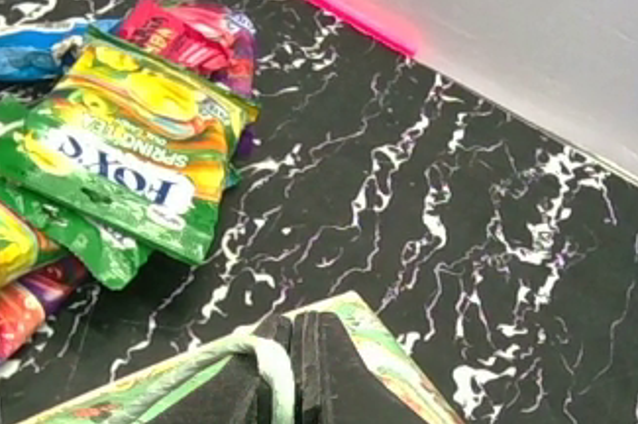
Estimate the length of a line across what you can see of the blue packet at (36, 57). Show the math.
True size ≈ 4.3 cm
Edge pixels: (35, 23), (37, 78)
Size in the image = √((37 - 35)² + (78 - 23)²) = 55 px
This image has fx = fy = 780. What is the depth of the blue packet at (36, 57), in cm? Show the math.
Distance = focal length × true size / size in the image = 780 × 4.3 / 55 = 61.0 cm
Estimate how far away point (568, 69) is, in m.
0.699
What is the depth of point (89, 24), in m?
0.561
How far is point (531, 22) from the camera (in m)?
0.688
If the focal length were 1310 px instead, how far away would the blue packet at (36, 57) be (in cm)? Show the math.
Distance = focal length × true size / size in the image = 1310 × 4.3 / 55 = 102.4 cm
